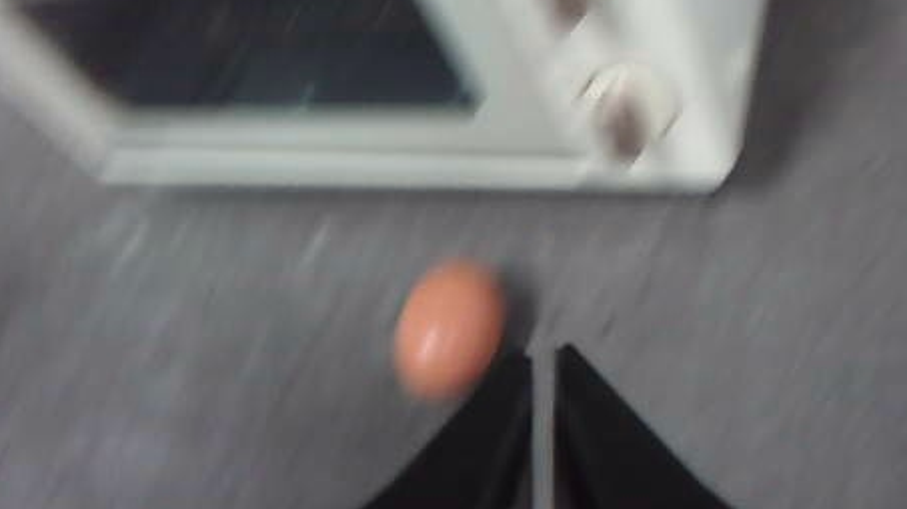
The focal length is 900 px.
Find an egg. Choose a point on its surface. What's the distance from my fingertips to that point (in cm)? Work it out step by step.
Where the fingertips would meet: at (545, 374), depth ≈ 12.3 cm
Egg: at (449, 331), depth ≈ 36.1 cm
Forward = object depth - fingertip depth = 36.1 - 12.3 = 23.8 cm
Right of the fingertips ≈ -3.7 cm
Down from the fingertips ≈ 4.0 cm
Total distance = sqrt(forward^2 + right^2 + down^2) = sqrt(23.8^2 + (-3.7)^2 + 4.0^2) = 24.4 cm
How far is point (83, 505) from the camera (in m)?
0.402
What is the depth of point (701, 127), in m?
0.351
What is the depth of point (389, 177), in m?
0.446
